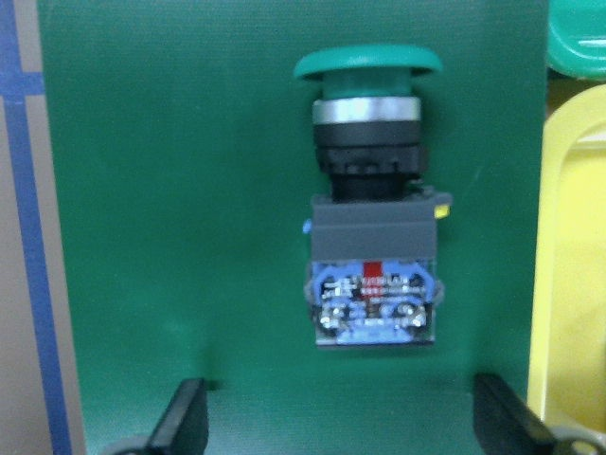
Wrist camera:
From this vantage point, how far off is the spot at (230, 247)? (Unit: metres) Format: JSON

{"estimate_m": 0.138}

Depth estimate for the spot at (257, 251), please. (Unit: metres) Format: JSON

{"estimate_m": 0.138}

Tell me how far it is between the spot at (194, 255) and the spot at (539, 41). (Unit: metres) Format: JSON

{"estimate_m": 0.121}

